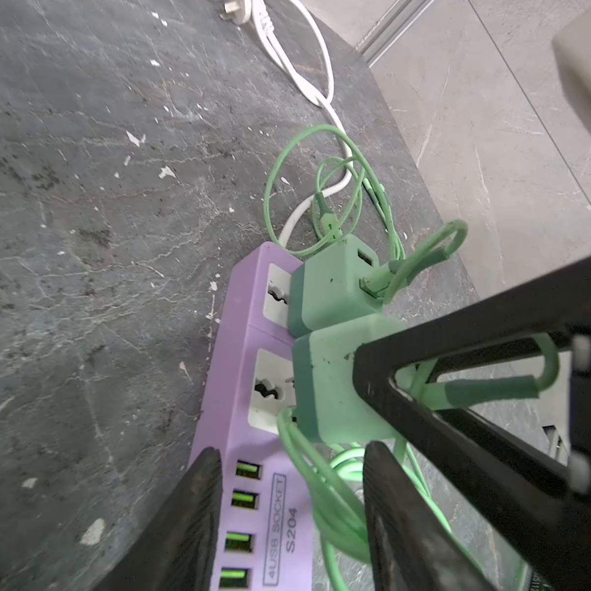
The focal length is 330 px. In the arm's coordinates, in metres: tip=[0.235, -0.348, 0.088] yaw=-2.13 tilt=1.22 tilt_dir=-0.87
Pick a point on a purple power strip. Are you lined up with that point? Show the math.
Purple power strip: at (279, 524)
Spot straight below the gripper: (177, 496)
Gap right in the image ≈ 0.031 m
Gap up in the image ≈ -0.009 m
Image right, in the arm's axes = (cos(yaw), sin(yaw)) = (cos(-2.13), sin(-2.13)) = (-0.531, -0.848)
Image up, in the arm's axes = (-sin(yaw), cos(yaw)) = (0.848, -0.531)
Move = gap right × image right + gap up × image up = 0.031 × (-0.531, -0.848) + (-0.009) × (0.848, -0.531) = (-0.024, -0.022) m
New position = tip + move = (0.235, -0.348) + (-0.024, -0.022) = (0.211, -0.370) m
Distance to move = √((-0.024)² + (-0.022)²) = 0.033 m
Lined up (within 0.02 m)? 0.033 ≥ 0.02, so no
